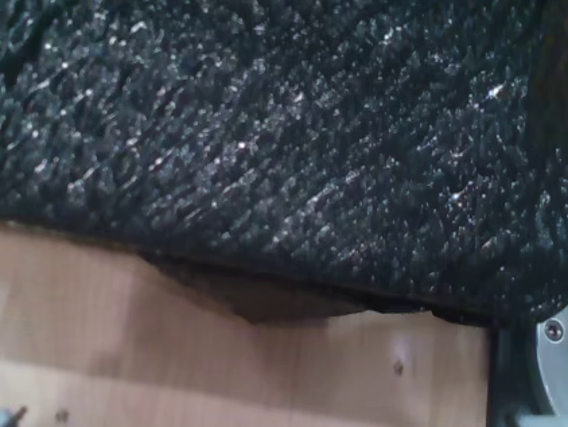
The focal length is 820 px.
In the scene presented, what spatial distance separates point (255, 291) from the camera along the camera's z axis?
0.906ft

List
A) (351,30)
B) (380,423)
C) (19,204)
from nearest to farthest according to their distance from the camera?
(19,204)
(351,30)
(380,423)

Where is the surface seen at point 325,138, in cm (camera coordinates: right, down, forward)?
(1.2, -2.2, 24.1)

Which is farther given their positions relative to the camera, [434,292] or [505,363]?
[505,363]

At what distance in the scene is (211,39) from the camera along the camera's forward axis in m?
0.239

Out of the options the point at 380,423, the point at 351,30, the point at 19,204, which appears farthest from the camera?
the point at 380,423

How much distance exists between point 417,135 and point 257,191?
0.055 metres

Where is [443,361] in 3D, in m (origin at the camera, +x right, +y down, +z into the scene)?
(0.066, 0.062, 0.343)

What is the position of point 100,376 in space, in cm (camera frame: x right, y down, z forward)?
(-6.7, 6.0, 30.3)

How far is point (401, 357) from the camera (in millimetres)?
338

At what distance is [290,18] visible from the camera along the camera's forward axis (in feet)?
0.815

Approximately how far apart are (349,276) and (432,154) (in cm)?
4.7

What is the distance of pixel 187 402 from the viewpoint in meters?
0.309

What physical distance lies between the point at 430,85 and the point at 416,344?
0.126 m

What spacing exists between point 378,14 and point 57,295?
0.508 feet

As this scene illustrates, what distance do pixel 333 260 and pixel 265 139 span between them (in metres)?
0.040

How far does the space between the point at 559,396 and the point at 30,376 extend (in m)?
0.204

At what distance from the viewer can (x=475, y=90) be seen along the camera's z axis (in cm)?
26.3

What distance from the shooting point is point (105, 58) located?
9.00 inches

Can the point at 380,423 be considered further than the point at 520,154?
Yes

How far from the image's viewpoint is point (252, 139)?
23.5cm

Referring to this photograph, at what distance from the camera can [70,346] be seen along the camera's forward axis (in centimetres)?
30.3
